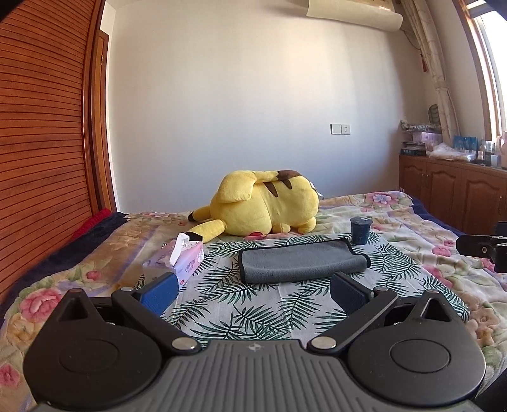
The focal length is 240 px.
Not the length, the width: how wide is the yellow plush toy? Use metres. Leave out the unit. Answer: 0.212
Quick one: the socket plate or the dark blue cup, which is farther out from the camera? Answer: socket plate
please estimate depth for the grey towel
Use metres. Leave out the unit. Answer: 0.542
Camera-to-floral bed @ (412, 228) range? Use metres. Leave out the unit. Answer: 0.750
farther from camera: the palm-leaf cloth or the yellow plush toy? Answer: yellow plush toy
Please tell me how long the yellow plush toy is. Use metres. Leave out the unit. Answer: 0.382
